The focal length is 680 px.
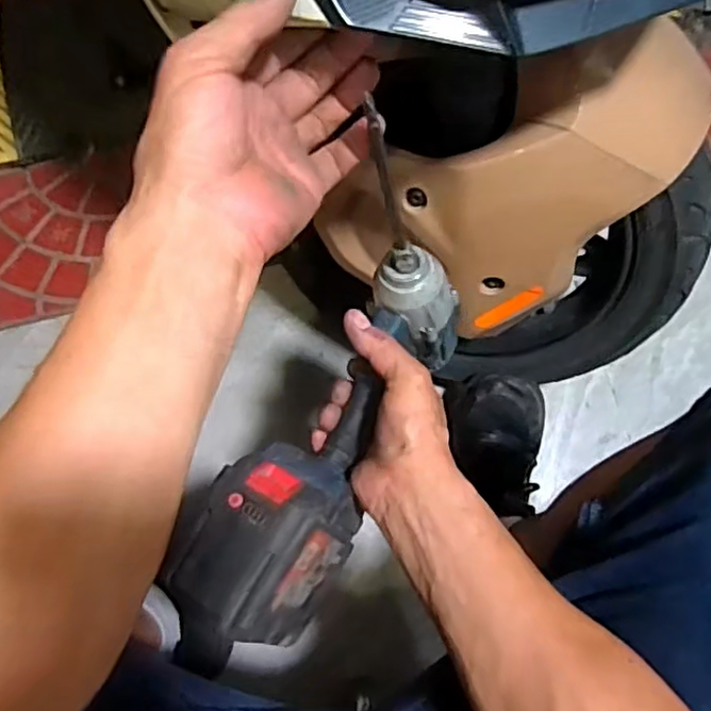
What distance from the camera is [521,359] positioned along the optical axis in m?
0.739

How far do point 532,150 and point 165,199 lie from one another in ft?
0.923

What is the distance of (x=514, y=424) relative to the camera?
2.454ft

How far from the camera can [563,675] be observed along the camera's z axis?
358mm

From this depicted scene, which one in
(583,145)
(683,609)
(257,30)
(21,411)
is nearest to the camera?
(21,411)

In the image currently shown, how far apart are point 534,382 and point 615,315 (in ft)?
0.415

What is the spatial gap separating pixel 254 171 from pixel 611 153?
0.268 meters

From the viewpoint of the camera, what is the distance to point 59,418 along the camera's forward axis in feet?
0.909

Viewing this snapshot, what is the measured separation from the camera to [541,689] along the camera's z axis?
14.14 inches

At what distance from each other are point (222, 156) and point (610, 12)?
21.1 cm

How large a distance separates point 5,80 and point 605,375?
90.9 cm

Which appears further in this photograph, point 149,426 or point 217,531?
point 217,531

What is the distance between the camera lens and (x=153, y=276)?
0.975 ft

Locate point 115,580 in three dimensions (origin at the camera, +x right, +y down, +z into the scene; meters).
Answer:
(-0.102, 0.096, 0.287)

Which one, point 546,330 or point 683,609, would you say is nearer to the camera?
point 683,609

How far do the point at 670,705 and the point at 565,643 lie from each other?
5.8 cm

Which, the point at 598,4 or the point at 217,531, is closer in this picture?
the point at 598,4

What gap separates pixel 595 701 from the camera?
348mm

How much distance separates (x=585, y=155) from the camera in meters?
0.466

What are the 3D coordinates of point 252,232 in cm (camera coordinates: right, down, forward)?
(-4.8, -5.7, 31.6)

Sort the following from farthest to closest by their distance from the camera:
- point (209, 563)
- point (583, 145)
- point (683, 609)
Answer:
point (583, 145) > point (209, 563) > point (683, 609)

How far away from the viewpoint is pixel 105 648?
0.289 meters

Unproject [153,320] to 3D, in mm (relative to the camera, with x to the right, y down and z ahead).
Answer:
(-88, -15, 294)
